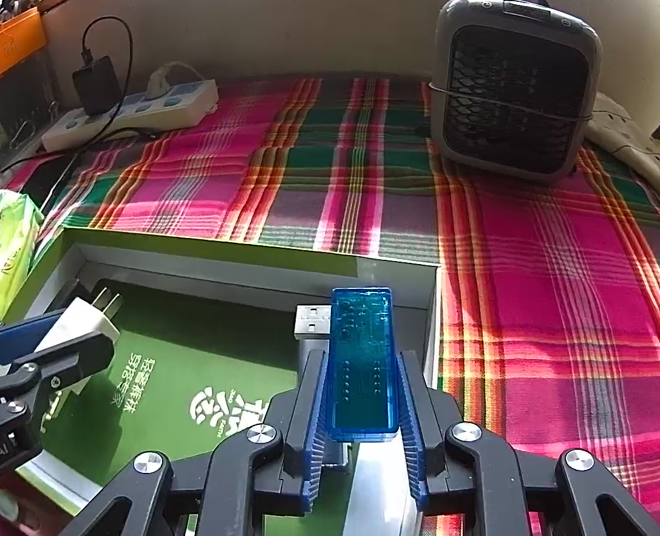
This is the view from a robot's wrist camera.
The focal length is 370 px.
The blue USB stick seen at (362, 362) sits 0.112m from the camera.
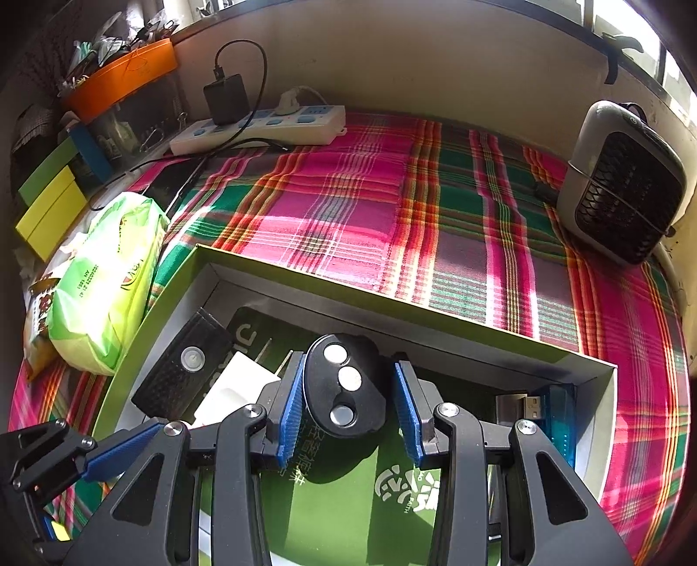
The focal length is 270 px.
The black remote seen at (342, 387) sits 0.105m from the camera.
